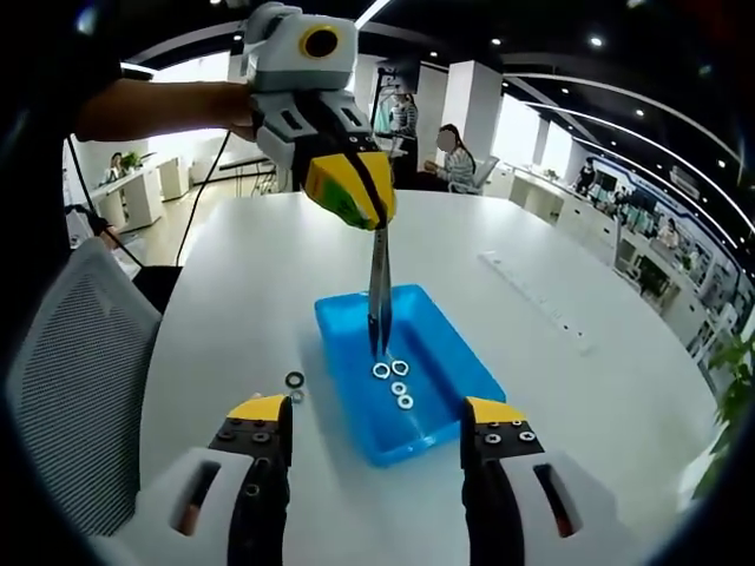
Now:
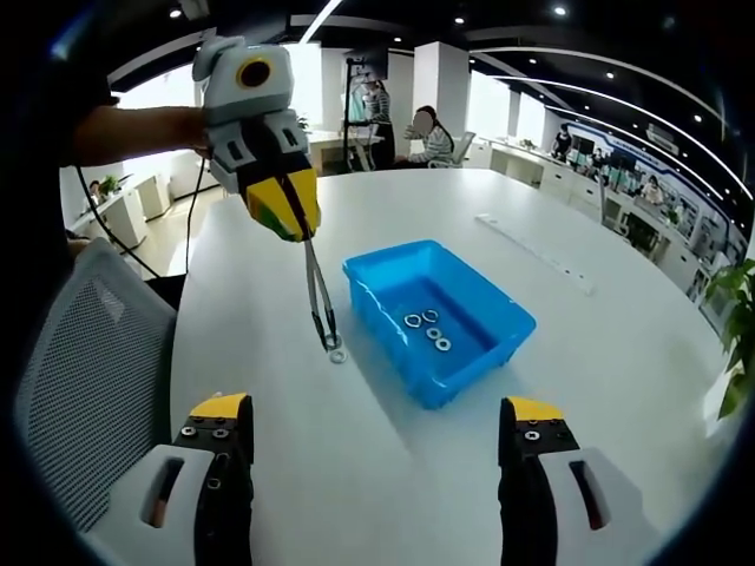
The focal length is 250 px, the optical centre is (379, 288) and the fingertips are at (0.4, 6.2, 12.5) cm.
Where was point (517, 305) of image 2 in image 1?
[488, 373]
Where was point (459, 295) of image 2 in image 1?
[435, 348]
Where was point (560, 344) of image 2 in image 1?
[541, 408]
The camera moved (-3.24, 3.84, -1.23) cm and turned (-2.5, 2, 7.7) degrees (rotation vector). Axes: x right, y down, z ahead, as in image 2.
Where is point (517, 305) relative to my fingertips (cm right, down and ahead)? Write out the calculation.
Same point in image 1: (488, 373)
Lens distortion: too large to triangulate
Depth by eye ≈ 20.7 cm
Right of the camera ≈ 12.9 cm
Down from the camera ≈ 1.6 cm
From the fingertips = (right, down, depth) − fingertips = (12.9, 1.6, 20.7) − (0.4, 6.2, 12.5) = (12.5, -4.6, 8.2) cm
Would the fingertips close on that exact spot? no
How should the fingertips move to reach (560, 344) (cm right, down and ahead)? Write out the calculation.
Same point in image 1: (541, 408)
Lens distortion: too large to triangulate
Depth by eye ≈ 23.3 cm
Right of the camera ≈ 21.5 cm
Down from the camera ≈ 6.7 cm
From the fingertips = (right, down, depth) − fingertips = (21.5, 6.7, 23.3) − (0.4, 6.2, 12.5) = (21.1, 0.5, 10.8) cm
Would the fingertips close on that exact spot? no
